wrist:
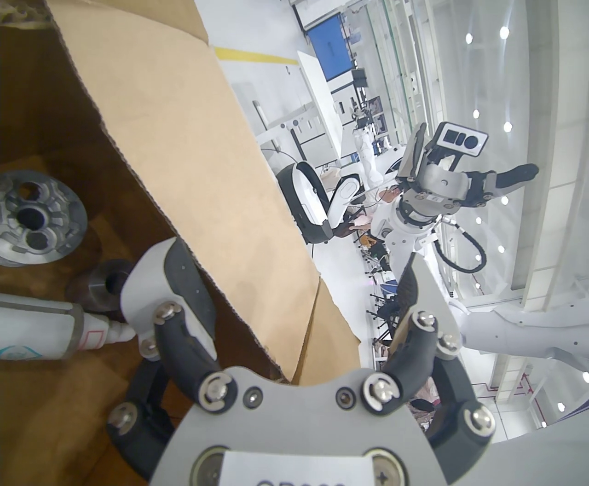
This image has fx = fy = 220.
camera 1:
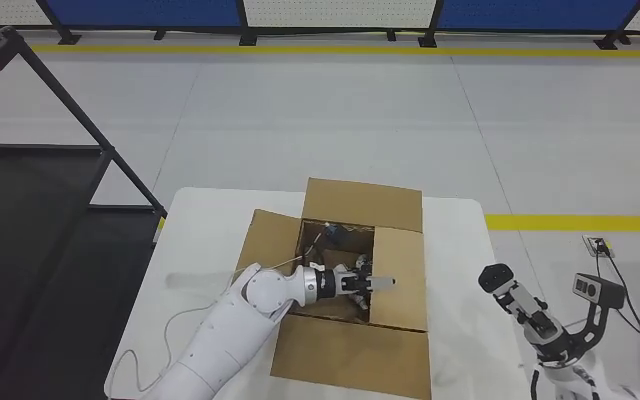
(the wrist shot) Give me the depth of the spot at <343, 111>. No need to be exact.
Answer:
Depth: 2.5 m.
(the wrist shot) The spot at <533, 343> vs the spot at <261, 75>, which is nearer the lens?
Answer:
The spot at <533, 343>, by the look of it.
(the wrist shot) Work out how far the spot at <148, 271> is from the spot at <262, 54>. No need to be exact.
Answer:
The distance is about 3.3 m.
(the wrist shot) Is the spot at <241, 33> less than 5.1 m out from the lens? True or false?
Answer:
True
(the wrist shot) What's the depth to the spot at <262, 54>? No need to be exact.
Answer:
Looks like 2.5 m.
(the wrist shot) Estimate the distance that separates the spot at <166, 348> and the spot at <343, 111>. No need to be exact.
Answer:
It comes to 2.9 m.
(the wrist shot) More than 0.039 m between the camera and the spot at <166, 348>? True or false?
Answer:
True
